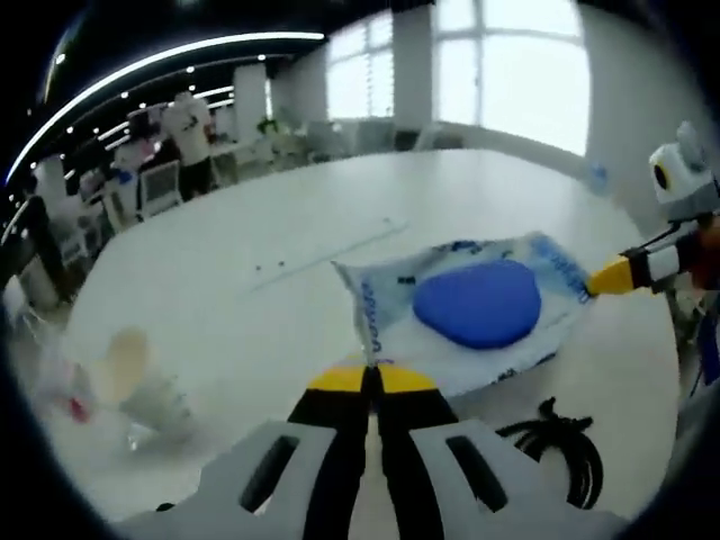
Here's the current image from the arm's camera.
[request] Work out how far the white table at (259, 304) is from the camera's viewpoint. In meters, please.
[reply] about 0.245 m
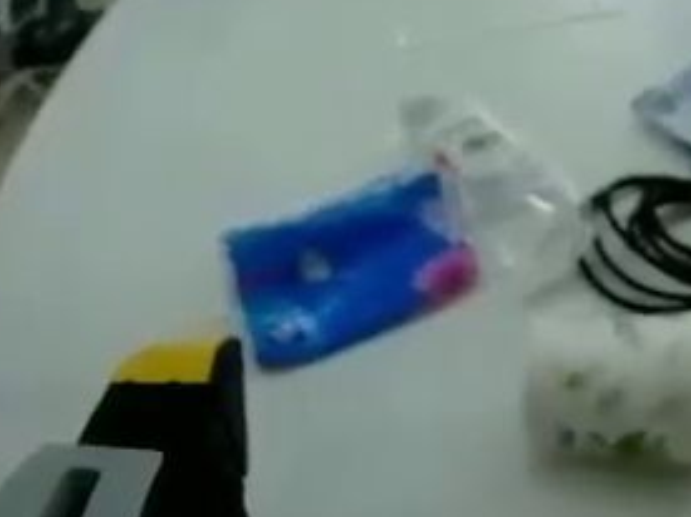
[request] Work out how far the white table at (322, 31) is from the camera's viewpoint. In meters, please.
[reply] about 0.586 m
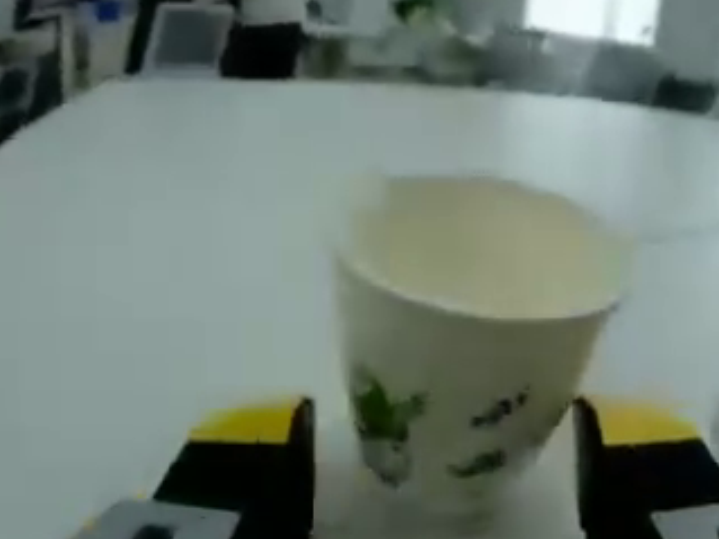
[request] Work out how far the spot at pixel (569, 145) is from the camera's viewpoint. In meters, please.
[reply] about 0.507 m
